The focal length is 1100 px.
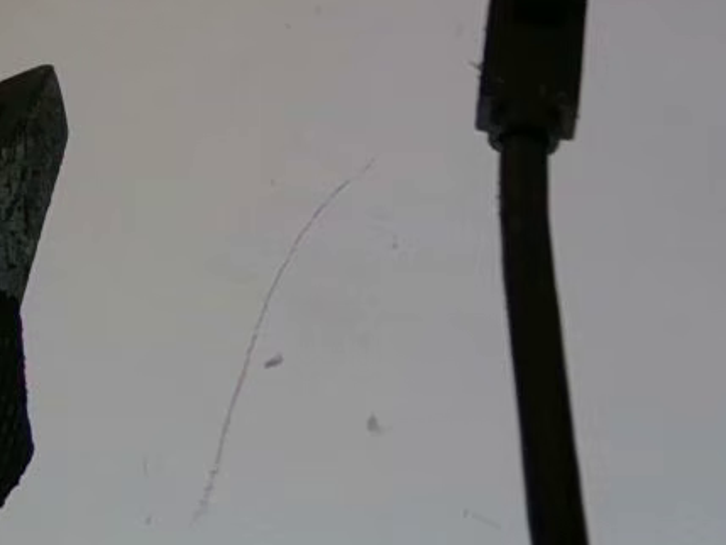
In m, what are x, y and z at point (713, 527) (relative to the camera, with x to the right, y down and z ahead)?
(0.140, 0.100, 0.444)

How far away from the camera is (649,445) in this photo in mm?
452

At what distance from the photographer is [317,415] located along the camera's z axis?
448mm

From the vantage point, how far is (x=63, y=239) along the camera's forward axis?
1.512 ft

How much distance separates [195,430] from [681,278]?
0.213 m

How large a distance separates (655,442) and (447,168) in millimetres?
143

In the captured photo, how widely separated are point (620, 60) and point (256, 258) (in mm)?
191

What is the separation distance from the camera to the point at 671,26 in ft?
1.658

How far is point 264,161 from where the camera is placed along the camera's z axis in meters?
0.475

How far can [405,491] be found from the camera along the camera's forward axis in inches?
17.38

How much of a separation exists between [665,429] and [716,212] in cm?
10.0

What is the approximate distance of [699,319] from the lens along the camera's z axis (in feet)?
1.534

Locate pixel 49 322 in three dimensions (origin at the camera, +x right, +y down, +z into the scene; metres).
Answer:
(-0.126, 0.019, 0.452)

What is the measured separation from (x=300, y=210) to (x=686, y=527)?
20.2cm

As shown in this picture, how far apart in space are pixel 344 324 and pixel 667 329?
13.7 centimetres

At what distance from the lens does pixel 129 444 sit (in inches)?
17.35

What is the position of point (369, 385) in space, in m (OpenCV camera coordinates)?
(0.003, 0.044, 0.452)

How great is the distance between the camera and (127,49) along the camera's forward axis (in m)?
0.485
